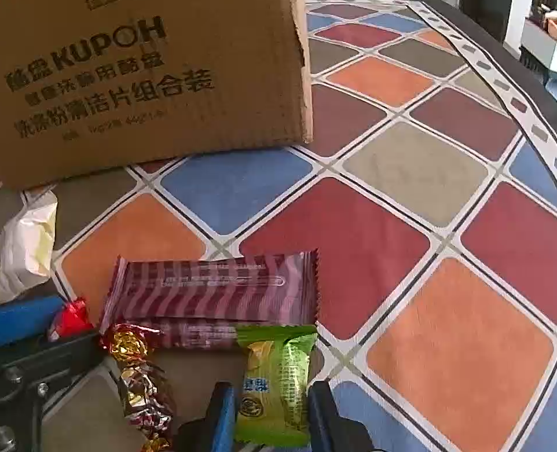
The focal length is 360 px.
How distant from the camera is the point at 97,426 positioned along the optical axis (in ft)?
0.38

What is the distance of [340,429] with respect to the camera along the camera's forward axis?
0.266 feet

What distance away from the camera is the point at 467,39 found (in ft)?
1.06

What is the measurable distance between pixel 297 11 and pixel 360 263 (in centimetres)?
11.8

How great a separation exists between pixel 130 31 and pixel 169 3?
0.079ft

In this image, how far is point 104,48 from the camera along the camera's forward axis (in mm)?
147

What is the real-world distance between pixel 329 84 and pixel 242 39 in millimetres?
122

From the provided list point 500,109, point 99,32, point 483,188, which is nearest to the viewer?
point 99,32

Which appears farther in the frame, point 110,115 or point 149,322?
point 110,115

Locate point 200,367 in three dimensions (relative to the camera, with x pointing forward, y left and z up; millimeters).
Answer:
(130, 31, -55)

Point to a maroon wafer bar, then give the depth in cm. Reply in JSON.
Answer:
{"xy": [214, 296], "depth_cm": 14.0}

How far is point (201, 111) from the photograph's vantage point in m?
0.18

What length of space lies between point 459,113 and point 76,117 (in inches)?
9.72

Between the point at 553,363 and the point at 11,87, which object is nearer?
the point at 553,363

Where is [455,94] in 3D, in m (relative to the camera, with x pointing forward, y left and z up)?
(0.241, -0.135, 0.108)

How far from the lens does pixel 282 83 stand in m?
0.17

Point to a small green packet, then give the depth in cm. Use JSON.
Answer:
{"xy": [278, 384], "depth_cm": 10.6}

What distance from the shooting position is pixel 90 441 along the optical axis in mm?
112

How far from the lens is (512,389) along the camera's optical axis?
0.355 feet
